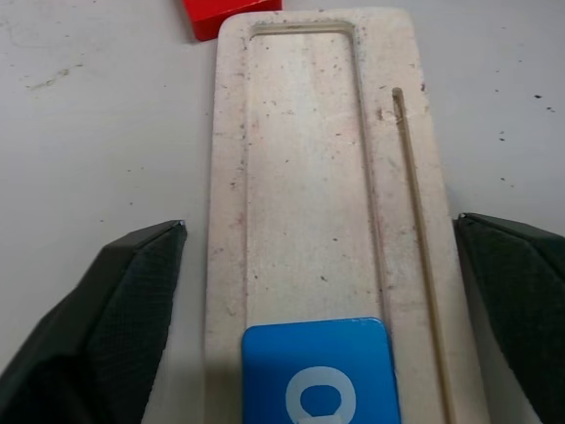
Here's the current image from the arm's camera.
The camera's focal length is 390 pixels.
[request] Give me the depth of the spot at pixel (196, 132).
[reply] 11.1 centimetres
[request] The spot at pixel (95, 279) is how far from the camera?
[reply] 7.0 centimetres
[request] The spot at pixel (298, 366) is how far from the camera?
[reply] 7.8 centimetres
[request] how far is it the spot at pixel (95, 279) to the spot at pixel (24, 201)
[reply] 5.3 centimetres
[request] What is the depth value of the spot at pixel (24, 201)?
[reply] 10.5 centimetres
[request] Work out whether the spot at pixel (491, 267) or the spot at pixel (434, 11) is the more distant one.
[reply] the spot at pixel (434, 11)
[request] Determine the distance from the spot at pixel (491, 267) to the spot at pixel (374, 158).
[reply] 3.8 centimetres
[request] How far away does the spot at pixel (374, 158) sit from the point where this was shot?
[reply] 9.9 centimetres
